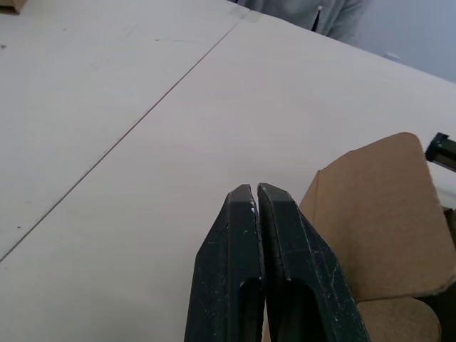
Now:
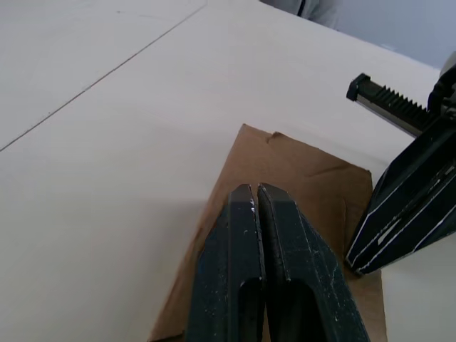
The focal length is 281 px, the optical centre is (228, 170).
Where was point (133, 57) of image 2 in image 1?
[171, 84]
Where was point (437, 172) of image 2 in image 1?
out of view
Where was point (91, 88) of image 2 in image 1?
[136, 120]
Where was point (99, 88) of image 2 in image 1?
[143, 120]
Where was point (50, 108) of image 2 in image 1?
[99, 144]
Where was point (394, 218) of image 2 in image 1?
out of view
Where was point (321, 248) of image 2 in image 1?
on the gripper
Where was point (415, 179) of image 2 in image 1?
out of view
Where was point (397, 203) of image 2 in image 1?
out of view
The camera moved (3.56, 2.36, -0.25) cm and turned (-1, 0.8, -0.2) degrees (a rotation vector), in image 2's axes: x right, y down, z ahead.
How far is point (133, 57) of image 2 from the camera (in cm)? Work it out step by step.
In image 1: (171, 84)
Lens distortion: small
With the camera's turn undone = (171, 84) rotated by (1, -0.8, 0.2) degrees = (167, 78)
Shift in x = 167 - 133 = 34 px
Pixels from centre = 167 - 228 = -61 px
Depth = (focal length × move right - pixels from centre × move ahead) / shift = (281 × 3.56 - (-61) × (-0.25)) / 34 = (1000.36 - 15.25) / 34 = 985.11 / 34 = 29.0 cm
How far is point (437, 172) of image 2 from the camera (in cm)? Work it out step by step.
In image 1: out of view, so can't triangulate
Depth ≈ 10.0 cm
